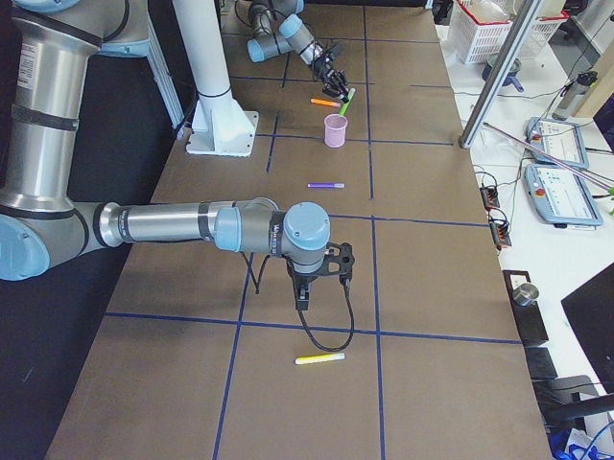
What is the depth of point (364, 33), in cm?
196.6
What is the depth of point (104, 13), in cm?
56.0
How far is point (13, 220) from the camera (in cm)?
55.4
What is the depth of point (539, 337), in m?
1.044
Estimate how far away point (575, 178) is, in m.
1.453
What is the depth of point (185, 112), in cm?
141.2
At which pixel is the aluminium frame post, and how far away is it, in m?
(509, 49), 1.102 m
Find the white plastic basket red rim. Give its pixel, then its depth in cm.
(479, 30), 180.7 cm
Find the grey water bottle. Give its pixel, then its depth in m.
(573, 94), 1.572 m
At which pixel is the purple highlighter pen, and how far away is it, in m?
(310, 185), 1.320 m
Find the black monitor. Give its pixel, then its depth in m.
(590, 308), 0.905 m
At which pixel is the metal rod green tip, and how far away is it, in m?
(567, 166), 1.466 m
